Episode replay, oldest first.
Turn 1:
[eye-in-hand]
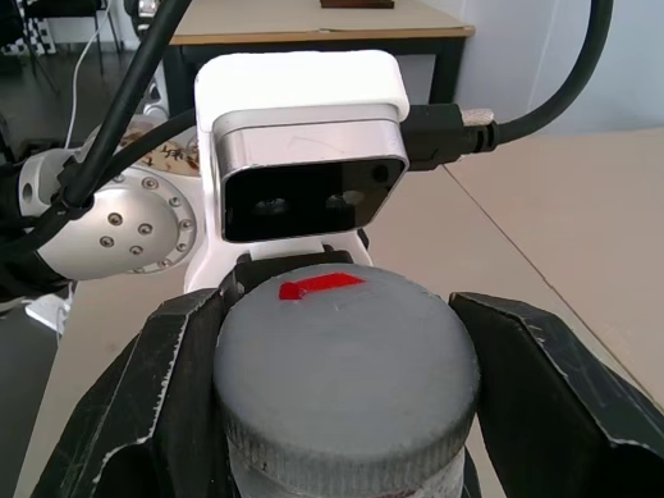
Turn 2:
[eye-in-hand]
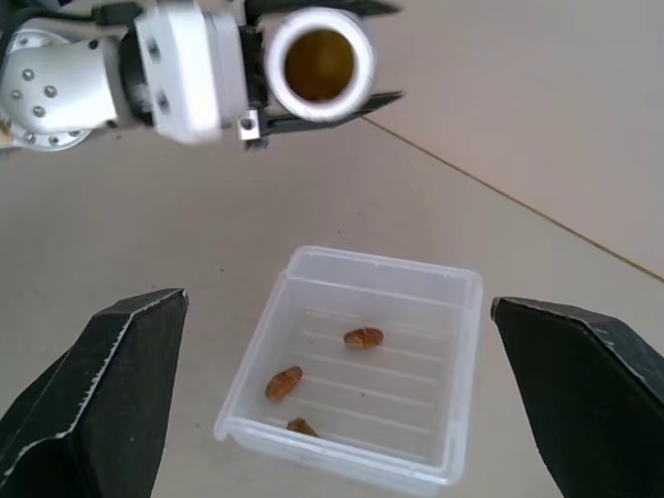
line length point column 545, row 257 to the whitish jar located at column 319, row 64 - 7.7 inches
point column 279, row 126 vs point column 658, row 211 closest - point column 279, row 126
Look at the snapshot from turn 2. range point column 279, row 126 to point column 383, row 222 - 5.2 inches
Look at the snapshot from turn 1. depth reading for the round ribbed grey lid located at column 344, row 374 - 3.3 inches
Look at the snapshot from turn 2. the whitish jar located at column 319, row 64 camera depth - 8.4 inches
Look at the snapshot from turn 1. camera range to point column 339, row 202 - 4.9 inches
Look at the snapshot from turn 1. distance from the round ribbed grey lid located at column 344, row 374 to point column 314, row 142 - 1.9 inches
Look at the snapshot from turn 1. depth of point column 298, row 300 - 4.0 inches
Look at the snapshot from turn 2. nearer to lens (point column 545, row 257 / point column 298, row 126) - point column 298, row 126
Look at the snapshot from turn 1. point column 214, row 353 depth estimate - 3.6 inches
